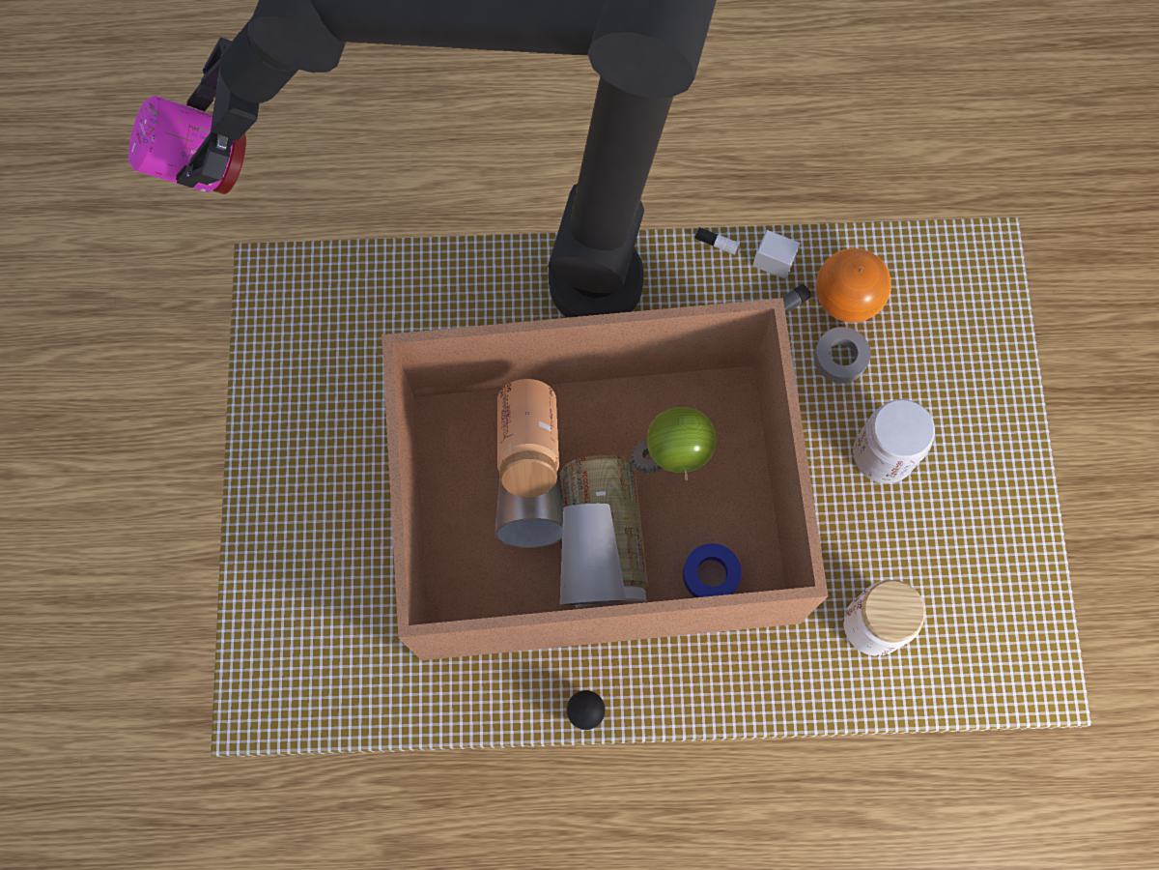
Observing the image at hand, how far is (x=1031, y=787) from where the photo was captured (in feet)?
7.129

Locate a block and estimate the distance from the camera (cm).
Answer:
[776,254], 145.7 cm

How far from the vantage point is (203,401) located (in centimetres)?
237.8

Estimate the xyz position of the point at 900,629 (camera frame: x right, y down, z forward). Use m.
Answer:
(0.314, 0.190, 1.279)

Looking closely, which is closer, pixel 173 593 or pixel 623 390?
pixel 623 390

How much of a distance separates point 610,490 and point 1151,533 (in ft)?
4.490

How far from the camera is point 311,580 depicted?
1.396 m

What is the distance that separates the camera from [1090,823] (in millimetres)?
2156

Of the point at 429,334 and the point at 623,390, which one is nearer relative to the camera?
the point at 429,334

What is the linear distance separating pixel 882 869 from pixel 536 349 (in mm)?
1245

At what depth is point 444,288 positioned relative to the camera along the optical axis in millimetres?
1492

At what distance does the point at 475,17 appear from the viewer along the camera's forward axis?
1035mm

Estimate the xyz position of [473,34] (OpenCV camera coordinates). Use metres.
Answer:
(-0.085, -0.320, 1.047)

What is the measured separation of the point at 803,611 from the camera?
129.5 centimetres

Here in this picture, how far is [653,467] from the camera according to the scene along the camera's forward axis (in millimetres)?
1355

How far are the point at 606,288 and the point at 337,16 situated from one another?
408 mm

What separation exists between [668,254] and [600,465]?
29.7 centimetres

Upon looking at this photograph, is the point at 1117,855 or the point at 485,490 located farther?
the point at 1117,855
